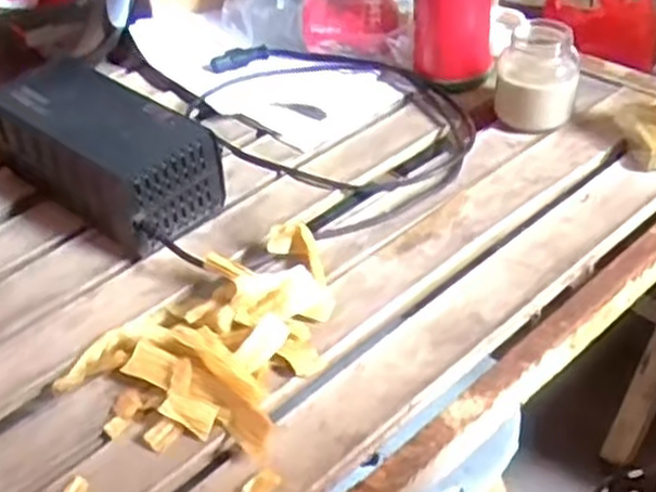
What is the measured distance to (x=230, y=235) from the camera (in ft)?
2.48

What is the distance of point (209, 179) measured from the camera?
0.76 m

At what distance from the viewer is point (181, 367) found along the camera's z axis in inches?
23.90

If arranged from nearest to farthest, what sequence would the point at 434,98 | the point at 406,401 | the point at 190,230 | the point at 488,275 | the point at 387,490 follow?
the point at 387,490 < the point at 406,401 < the point at 488,275 < the point at 190,230 < the point at 434,98

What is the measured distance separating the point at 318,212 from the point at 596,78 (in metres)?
0.37

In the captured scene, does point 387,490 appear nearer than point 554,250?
Yes

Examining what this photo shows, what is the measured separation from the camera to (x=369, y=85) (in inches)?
36.78

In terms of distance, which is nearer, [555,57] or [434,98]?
[555,57]

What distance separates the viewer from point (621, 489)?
44.3 cm

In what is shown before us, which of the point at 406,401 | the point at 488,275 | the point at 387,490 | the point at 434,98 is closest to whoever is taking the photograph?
the point at 387,490

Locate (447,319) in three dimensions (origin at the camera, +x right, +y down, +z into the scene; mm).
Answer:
(89, 55, 647)

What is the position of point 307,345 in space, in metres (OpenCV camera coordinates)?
(-0.015, 0.073, 0.638)

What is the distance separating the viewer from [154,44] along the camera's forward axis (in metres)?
0.98

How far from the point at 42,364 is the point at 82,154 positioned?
17.8 centimetres

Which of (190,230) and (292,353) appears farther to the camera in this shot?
(190,230)

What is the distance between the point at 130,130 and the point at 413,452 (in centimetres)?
35.6

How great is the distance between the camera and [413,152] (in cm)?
84.2

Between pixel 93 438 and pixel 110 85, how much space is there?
330 millimetres

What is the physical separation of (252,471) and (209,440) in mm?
41

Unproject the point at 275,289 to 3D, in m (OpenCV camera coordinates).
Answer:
(-0.040, 0.034, 0.661)

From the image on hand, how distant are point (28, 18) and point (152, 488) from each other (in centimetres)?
51.6

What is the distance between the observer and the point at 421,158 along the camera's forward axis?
2.733ft

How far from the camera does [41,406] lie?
61.9cm
